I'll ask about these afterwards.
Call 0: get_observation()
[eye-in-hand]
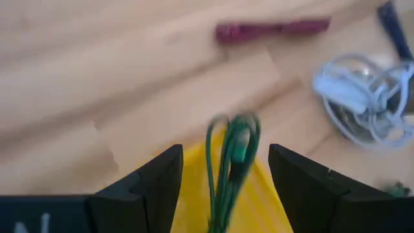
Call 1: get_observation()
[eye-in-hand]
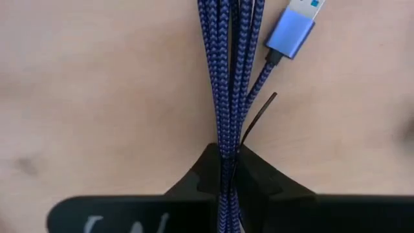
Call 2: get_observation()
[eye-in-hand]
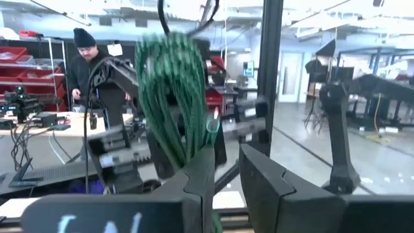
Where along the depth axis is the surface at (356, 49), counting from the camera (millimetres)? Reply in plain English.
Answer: Depth: 4504mm.
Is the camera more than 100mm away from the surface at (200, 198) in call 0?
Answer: Yep.
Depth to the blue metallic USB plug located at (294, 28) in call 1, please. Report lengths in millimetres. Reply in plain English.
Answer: Maybe 93mm.
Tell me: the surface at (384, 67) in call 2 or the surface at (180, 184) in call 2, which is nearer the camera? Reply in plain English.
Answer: Should be the surface at (180, 184) in call 2.
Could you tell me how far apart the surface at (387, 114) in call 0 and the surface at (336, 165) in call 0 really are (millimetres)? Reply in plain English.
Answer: Straight line: 82mm.
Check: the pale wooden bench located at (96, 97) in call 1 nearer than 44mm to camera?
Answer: Nope.
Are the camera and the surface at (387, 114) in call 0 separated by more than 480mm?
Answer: Nope.
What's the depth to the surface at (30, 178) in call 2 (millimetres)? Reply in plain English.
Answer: The surface at (30, 178) in call 2 sits about 1089mm away.
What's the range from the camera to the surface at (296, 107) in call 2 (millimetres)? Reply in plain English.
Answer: Around 5125mm.
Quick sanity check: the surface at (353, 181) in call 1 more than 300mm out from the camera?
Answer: Nope.
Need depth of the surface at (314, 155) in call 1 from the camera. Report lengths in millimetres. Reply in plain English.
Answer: I'd say 119mm.
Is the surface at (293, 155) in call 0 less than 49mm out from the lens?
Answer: Nope.
